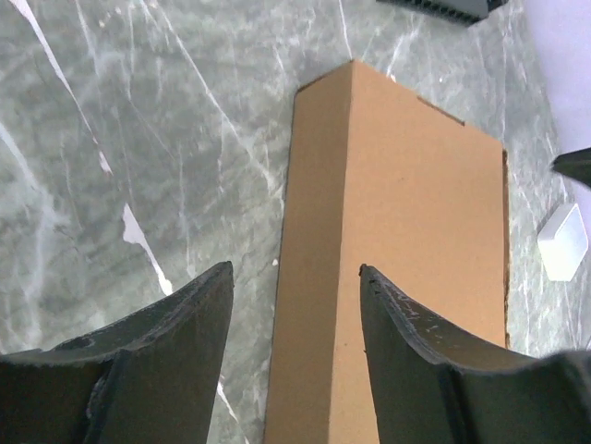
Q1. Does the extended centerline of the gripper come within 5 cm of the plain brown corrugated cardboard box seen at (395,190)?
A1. no

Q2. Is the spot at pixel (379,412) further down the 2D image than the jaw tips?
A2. yes

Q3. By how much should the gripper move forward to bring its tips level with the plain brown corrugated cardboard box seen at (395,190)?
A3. 9.6 cm

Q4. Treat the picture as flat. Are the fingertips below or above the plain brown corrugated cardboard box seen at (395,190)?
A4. below

